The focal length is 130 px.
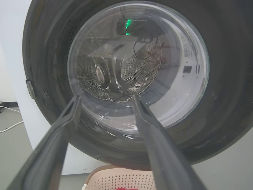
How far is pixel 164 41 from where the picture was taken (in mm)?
378

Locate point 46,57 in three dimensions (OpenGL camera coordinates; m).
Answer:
(-0.185, 0.086, -0.275)

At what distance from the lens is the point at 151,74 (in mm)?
436

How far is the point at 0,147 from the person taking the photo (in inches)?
24.14

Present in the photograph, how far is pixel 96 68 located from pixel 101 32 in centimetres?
10.4

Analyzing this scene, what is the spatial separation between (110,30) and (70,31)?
0.337 feet

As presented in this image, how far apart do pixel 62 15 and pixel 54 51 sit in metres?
0.08

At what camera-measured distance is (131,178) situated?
1.665ft

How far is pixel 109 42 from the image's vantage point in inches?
13.99

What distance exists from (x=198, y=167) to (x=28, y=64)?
0.81m

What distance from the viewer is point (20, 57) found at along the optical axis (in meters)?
0.28

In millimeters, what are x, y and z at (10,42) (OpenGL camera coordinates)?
(-267, 121, -258)

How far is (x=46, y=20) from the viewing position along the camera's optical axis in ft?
0.78

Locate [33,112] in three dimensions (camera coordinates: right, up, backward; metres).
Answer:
(-0.277, -0.051, -0.352)

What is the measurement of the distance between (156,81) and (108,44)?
0.664 ft

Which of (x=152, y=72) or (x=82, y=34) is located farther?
(x=152, y=72)

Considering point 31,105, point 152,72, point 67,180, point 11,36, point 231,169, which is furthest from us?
point 231,169

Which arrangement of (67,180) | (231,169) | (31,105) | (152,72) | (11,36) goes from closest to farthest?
(11,36) < (31,105) < (152,72) < (67,180) < (231,169)

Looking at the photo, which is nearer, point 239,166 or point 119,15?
point 119,15

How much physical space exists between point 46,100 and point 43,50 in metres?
0.13

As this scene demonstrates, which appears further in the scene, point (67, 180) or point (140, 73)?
point (67, 180)

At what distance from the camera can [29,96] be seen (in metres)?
0.33

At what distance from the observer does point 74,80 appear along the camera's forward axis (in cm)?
35.9
